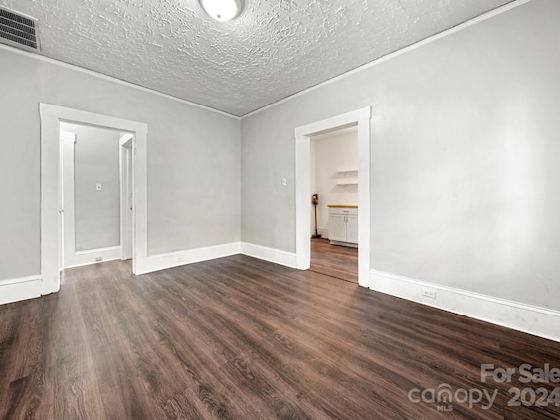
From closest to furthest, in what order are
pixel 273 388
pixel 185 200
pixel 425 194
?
pixel 273 388 < pixel 425 194 < pixel 185 200

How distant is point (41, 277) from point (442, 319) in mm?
4277

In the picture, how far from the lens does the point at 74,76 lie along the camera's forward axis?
2.65 meters

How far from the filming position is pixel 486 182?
221 centimetres

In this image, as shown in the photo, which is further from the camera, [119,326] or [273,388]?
[119,326]

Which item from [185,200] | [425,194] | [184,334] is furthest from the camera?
[185,200]

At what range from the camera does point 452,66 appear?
92.6 inches

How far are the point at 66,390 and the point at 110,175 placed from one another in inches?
149

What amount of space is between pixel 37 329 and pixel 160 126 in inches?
113

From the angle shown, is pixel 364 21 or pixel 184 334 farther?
pixel 364 21

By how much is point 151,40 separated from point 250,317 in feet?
9.79

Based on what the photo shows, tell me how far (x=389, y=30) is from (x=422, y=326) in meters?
2.82

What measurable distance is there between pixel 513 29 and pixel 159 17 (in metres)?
3.10

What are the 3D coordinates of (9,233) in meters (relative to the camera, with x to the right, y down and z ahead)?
(-2.98, 0.25, 2.26)

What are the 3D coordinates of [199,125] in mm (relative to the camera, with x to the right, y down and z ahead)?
(-1465, -1503, 3919)

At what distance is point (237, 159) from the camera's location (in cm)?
456

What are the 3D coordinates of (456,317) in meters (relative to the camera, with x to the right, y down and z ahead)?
(1.63, 1.01, 2.22)

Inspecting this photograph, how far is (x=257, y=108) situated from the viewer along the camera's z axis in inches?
164

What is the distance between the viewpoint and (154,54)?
2.49m

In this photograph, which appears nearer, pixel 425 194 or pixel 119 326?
pixel 119 326

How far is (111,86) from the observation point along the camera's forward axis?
116 inches

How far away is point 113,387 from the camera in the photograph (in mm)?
1259

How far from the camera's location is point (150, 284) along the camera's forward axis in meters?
2.87
